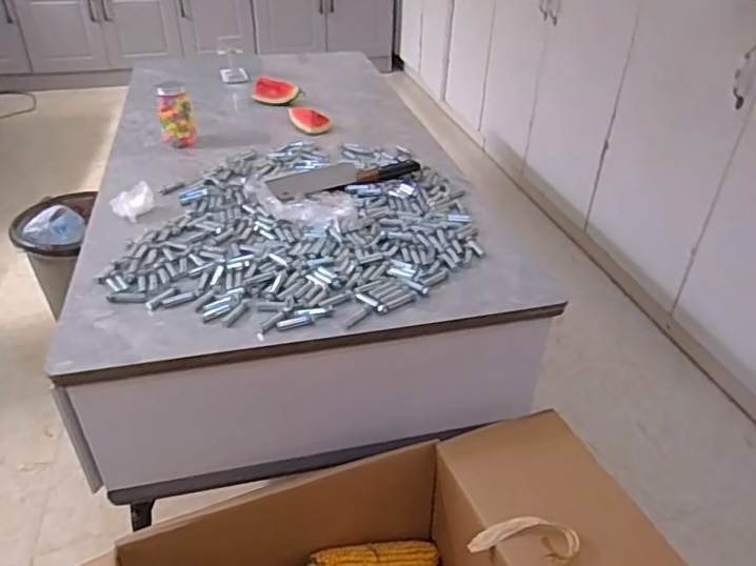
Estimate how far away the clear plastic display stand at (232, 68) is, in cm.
166.2
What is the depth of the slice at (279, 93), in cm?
147.7
